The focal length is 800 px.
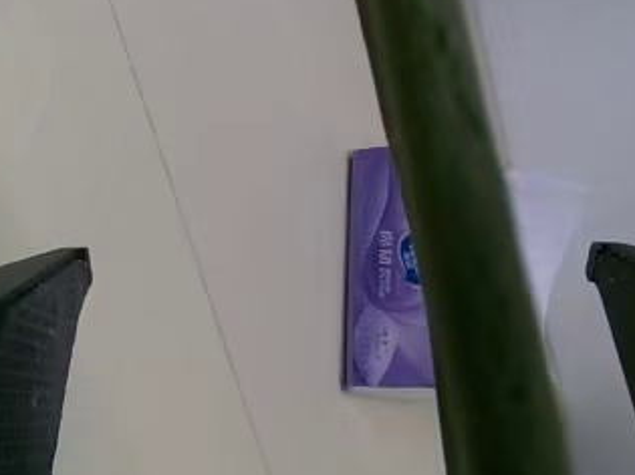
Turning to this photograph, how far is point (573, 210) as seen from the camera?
1.432 ft

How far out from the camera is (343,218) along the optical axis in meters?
0.403

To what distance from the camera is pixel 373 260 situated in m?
0.388

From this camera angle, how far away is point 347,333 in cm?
38.6

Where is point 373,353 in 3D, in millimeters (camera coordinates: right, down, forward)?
(26, 54, 377)

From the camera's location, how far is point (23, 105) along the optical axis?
220 millimetres

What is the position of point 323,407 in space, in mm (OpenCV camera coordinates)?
(3, 77, 367)

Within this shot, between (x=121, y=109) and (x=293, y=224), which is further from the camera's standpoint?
(x=293, y=224)

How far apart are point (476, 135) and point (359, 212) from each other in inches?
12.97

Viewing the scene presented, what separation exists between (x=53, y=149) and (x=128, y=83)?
44mm

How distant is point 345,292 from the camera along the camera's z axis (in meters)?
0.396

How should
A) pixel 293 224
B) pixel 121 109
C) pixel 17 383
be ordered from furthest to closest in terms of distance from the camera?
1. pixel 293 224
2. pixel 121 109
3. pixel 17 383

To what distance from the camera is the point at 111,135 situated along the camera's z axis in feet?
0.830

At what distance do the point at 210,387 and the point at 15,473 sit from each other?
0.220m

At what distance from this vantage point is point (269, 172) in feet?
1.117

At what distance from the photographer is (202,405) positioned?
28.6 centimetres

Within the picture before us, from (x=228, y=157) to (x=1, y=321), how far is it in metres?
0.244

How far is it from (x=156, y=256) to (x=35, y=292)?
0.623 ft

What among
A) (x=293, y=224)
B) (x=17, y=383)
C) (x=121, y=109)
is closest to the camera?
(x=17, y=383)

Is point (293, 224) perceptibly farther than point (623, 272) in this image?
Yes

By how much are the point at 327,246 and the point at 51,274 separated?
0.298 m

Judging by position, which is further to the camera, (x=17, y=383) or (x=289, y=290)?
(x=289, y=290)

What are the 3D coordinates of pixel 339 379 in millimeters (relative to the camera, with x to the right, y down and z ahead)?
(11, 67, 383)
